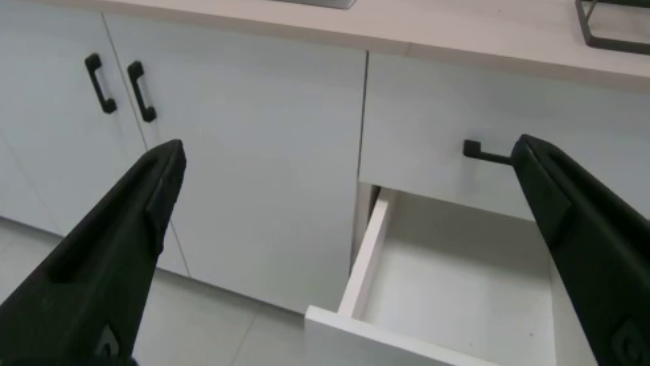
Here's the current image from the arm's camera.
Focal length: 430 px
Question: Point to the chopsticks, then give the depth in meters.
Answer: No chopsticks in view, so I can't say.

Question: Ranking the spot at (264, 219) and the spot at (548, 61) by distance from the camera, which comes out farther? Answer in a sentence.
Answer: It's the spot at (264, 219).

Question: What's the distance from my viewpoint to the spot at (507, 287)? Answer in a sentence.
Answer: That's 0.716 m.

Question: how far between the spot at (459, 107) and the rack at (646, 8)
Tell me briefly.
Answer: Around 0.278 m, point to point.

